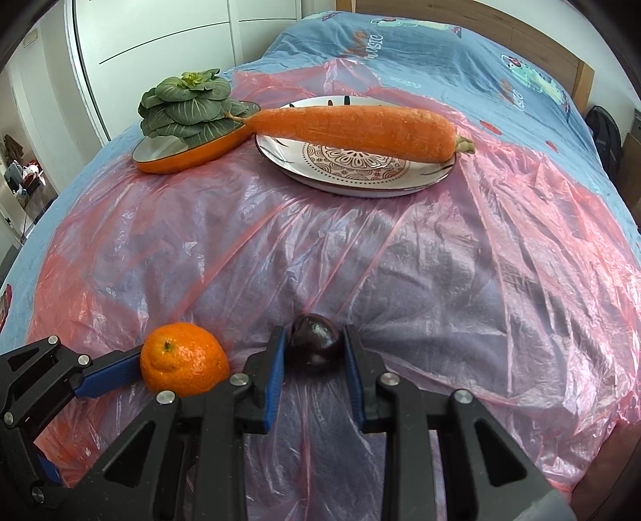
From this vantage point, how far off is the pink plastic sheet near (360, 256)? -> 137 mm, roughly.
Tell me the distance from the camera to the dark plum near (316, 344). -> The depth is 106 mm.
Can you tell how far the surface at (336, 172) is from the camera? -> Estimated at 191 mm.
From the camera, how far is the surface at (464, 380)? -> Its depth is about 91 mm.
